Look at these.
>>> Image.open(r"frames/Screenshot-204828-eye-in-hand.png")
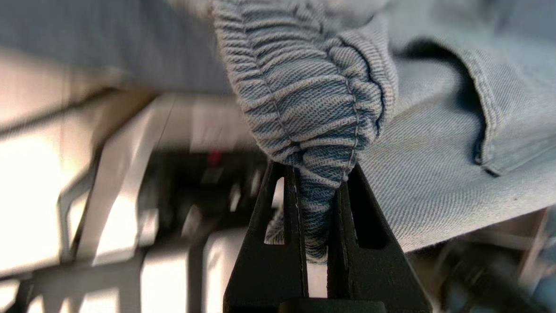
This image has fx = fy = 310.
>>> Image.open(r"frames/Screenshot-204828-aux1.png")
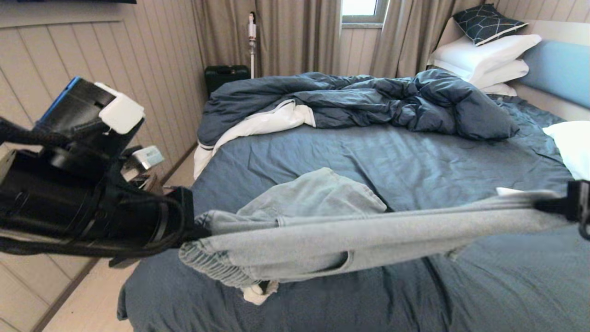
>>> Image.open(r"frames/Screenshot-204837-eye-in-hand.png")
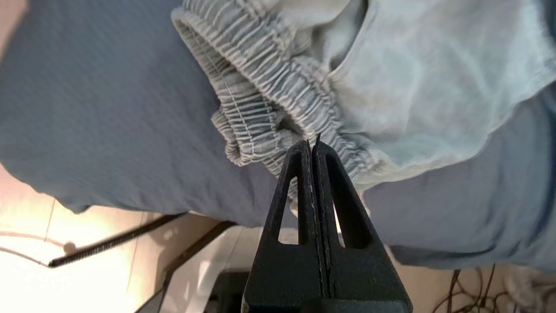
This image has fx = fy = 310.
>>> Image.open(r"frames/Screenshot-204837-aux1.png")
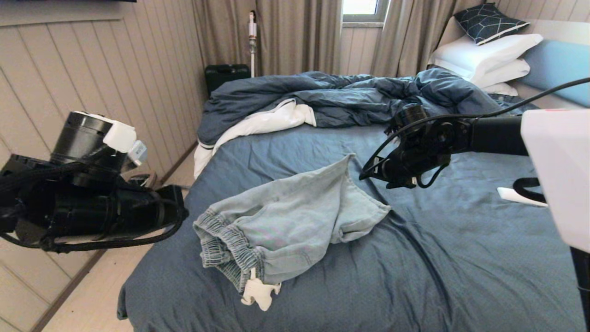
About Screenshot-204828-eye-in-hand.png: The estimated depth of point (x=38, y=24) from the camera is 26.2cm.
